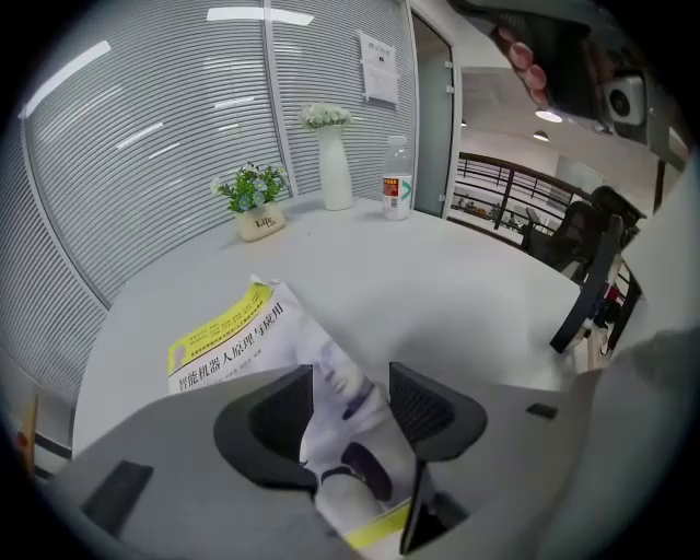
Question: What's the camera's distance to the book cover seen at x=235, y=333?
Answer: approximately 16.2 centimeters

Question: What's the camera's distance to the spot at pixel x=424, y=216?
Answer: approximately 39.9 centimeters

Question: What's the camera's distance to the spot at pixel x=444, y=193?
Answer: approximately 187.9 centimeters

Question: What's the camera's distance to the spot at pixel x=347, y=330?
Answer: approximately 16.4 centimeters

